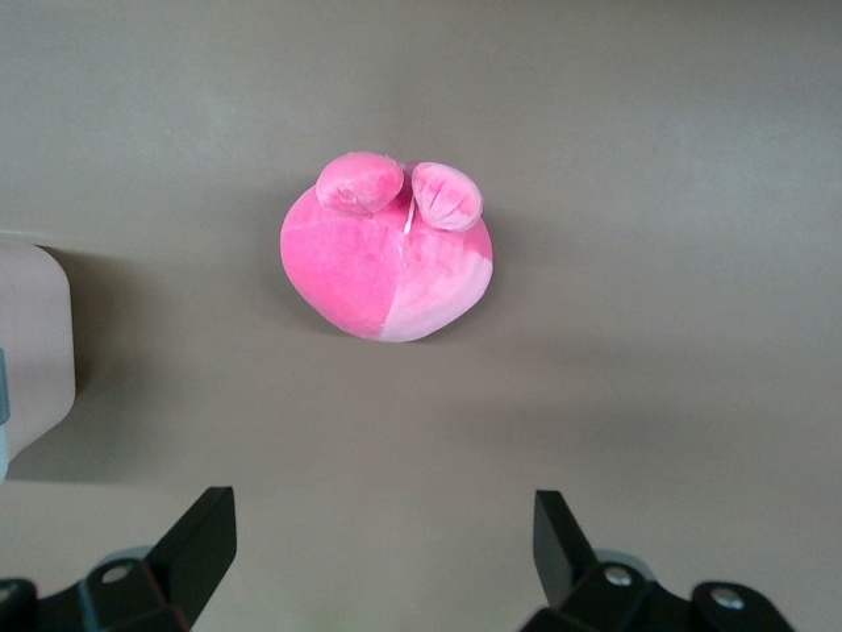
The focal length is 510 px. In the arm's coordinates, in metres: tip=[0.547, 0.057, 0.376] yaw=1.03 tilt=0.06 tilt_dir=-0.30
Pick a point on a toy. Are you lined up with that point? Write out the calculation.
Toy: at (387, 242)
Spot straight below the gripper: (403, 334)
Offset right in the image ≈ -0.010 m
Offset up in the image ≈ 0.077 m
Image right, in the arm's axes = (cos(yaw), sin(yaw)) = (cos(1.03), sin(1.03)) = (0.515, 0.857)
Image up, in the arm's axes = (-sin(yaw), cos(yaw)) = (-0.857, 0.515)
Move = offset right × image right + offset up × image up = -0.010 × (0.515, 0.857) + 0.077 × (-0.857, 0.515) = (-0.071, 0.031) m
Goal = tip + move = (0.547, 0.057) + (-0.071, 0.031) = (0.476, 0.088) m
Distance to move = √((-0.071)² + 0.031²) = 0.077 m
Lined up (within 0.02 m)? 0.077 ≥ 0.02, so no
